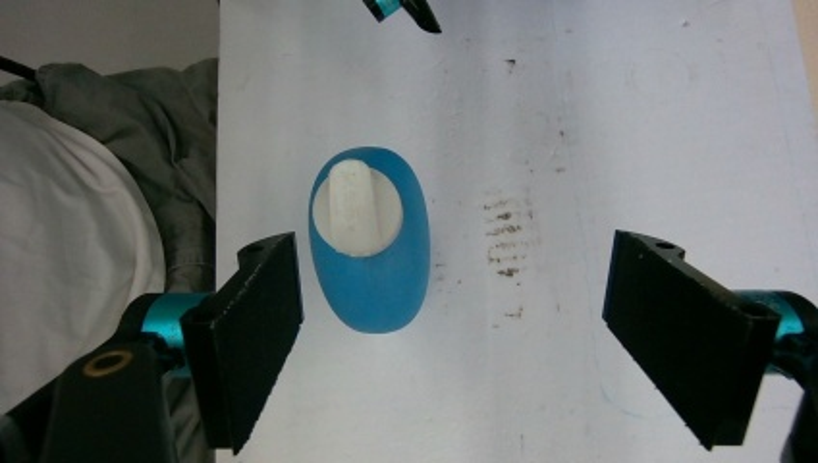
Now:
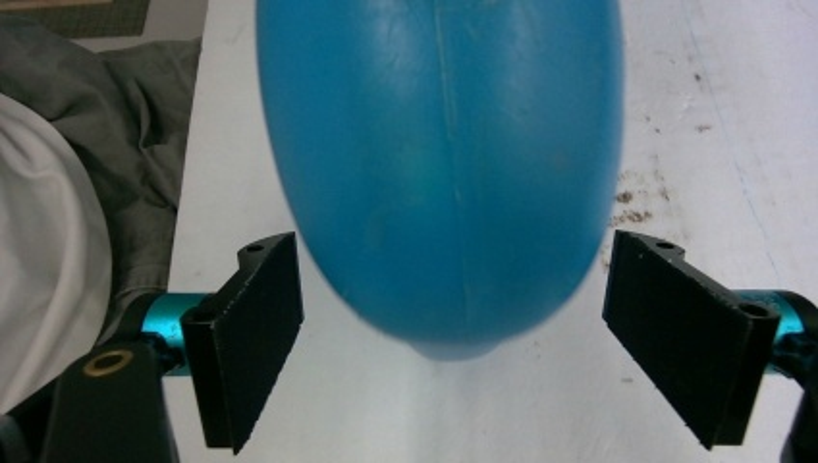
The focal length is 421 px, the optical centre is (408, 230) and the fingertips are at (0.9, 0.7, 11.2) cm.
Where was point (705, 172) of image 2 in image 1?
[557, 200]
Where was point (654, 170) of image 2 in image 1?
[526, 198]
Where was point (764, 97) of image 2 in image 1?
[600, 150]
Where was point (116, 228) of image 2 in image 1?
[160, 221]
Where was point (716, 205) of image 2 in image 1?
[560, 222]
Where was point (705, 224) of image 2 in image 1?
[551, 234]
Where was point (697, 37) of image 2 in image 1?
[566, 103]
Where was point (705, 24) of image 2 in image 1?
[572, 93]
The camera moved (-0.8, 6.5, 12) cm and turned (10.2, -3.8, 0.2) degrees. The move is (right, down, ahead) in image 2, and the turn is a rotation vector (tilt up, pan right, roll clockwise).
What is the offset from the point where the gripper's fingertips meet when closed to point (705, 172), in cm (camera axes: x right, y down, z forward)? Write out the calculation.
Same point in image 1: (557, 200)
Lens distortion: small
Without the rotation = (557, 200) rotated by (-10.2, 3.8, -0.2) degrees = (590, 275)
Shift in x = 590 - 705 = -115 px
Pixels from centre = 590 - 408 = 182 px
Depth = (focal length * move right - pixels from centre * move ahead) / shift = (421 * (-0.8) - 182 * 12) / (-115) = (-336.8 - 2184) / (-115) = -2520.8 / (-115) = 21.9 cm
Right of the camera ≈ 15.6 cm
Down from the camera ≈ -3.1 cm
From the fingertips = (right, down, depth) - fingertips = (15.6, -3.1, 21.9) - (0.9, 0.7, 11.2) = (14.7, -3.8, 10.7) cm
Between the fingers? no
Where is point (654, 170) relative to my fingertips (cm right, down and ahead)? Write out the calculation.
Same point in image 1: (526, 198)
Lens distortion: small
Without the rotation = (526, 198) rotated by (-10.2, 3.8, -0.2) degrees = (557, 273)
Shift in y = 273 - 170 = 103 px
Pixels from centre = 273 - 230 = 43 px
Depth = (focal length * move down - pixels from centre * move ahead) / shift = (421 * 6.5 - 43 * 12) / 103 = (2736.5 - 516) / 103 = 2220.5 / 103 = 21.6 cm
Right of the camera ≈ 12.8 cm
Down from the camera ≈ -3.1 cm
From the fingertips = (right, down, depth) - fingertips = (12.8, -3.1, 21.6) - (0.9, 0.7, 11.2) = (11.9, -3.8, 10.4) cm
Between the fingers? no
